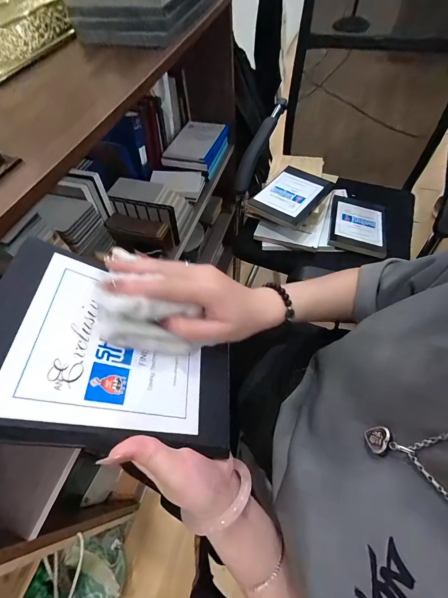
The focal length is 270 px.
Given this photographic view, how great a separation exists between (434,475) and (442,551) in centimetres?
3.7

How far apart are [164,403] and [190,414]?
2.6 centimetres

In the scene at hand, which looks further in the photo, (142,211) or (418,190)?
(418,190)

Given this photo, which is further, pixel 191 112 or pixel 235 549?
pixel 191 112

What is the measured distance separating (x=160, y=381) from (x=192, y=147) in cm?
89.5

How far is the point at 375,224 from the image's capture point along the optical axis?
2.587ft

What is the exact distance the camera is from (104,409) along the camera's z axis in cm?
20.3

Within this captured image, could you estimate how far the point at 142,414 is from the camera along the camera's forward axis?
0.217 m

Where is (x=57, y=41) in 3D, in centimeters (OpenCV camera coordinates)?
(-31.5, -48.7, 51.0)

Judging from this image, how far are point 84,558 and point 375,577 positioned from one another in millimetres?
829

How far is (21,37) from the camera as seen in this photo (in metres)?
0.468

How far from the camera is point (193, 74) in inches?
30.38

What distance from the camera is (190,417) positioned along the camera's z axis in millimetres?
241

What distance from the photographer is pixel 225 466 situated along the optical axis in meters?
0.241

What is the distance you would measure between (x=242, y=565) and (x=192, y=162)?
86.8cm

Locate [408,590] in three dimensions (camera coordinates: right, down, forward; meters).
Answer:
(0.098, 0.155, 0.148)

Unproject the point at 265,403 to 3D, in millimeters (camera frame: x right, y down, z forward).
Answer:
(67, 169, 445)

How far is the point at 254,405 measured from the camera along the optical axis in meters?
0.447

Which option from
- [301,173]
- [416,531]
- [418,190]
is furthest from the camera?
[418,190]

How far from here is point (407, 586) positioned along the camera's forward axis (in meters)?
0.149

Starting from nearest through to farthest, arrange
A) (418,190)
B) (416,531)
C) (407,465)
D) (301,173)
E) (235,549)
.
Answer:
(416,531)
(407,465)
(235,549)
(301,173)
(418,190)

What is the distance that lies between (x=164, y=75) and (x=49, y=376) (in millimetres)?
925

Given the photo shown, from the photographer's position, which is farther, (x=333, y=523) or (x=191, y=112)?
(x=191, y=112)
